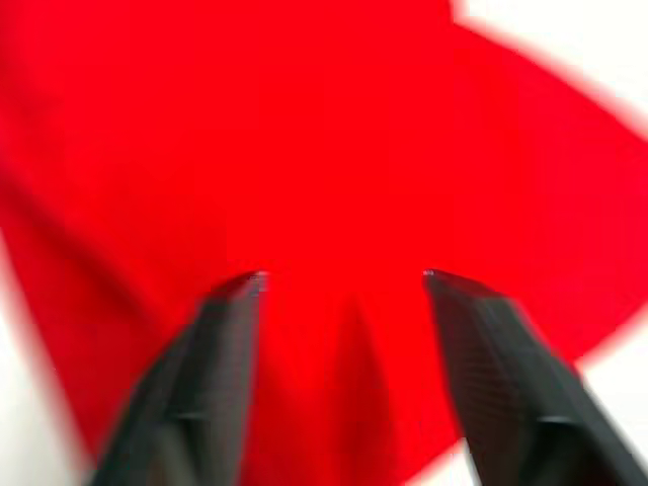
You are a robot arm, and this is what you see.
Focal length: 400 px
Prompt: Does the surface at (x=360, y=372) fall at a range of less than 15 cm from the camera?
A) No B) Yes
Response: B) Yes

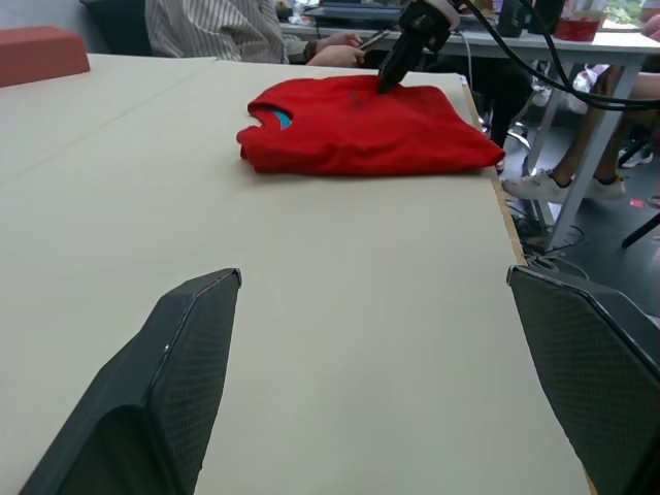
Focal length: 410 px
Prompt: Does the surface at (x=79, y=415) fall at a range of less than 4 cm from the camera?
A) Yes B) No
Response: B) No

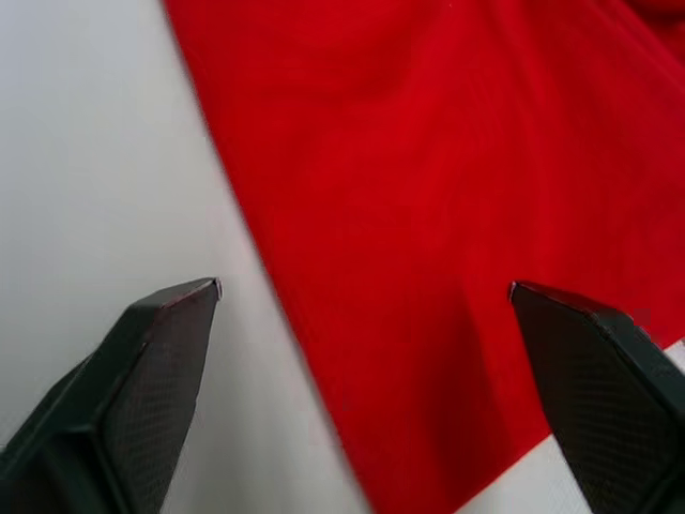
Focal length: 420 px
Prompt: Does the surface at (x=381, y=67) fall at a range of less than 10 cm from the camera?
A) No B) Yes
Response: A) No

